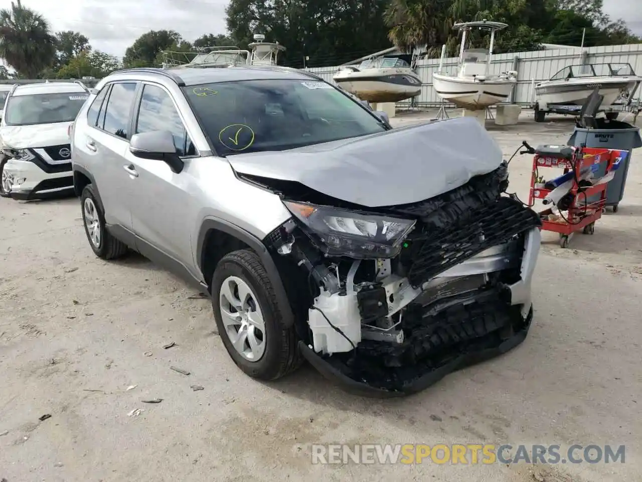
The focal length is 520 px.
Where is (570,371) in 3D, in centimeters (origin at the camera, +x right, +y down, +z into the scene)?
(152, 79, 317)

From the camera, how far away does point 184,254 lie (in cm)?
357

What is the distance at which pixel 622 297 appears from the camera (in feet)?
13.6

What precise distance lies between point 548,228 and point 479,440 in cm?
331

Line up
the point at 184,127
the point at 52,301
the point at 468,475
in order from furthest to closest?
the point at 52,301 → the point at 184,127 → the point at 468,475

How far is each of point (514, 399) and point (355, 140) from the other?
1.87 m

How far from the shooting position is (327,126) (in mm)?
3896

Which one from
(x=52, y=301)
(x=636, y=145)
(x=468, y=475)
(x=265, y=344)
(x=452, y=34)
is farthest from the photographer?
(x=452, y=34)

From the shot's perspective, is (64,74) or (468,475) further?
(64,74)

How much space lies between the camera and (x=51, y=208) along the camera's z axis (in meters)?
8.12

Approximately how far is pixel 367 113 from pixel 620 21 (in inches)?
2226

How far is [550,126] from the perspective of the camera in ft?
55.0

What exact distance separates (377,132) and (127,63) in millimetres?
68498

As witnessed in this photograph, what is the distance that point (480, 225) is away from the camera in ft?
9.98

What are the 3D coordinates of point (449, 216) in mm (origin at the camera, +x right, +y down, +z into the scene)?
(708, -137, 2867)

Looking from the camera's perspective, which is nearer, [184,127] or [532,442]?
[532,442]

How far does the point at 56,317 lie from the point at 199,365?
1579mm

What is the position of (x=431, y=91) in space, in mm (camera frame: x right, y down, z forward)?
(5155, -6986, 24391)

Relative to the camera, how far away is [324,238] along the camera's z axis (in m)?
2.51

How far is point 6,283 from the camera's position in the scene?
16.4 feet

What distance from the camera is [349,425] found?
278 cm

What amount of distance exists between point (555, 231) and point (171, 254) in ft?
12.6

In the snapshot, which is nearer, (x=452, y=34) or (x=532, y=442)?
(x=532, y=442)
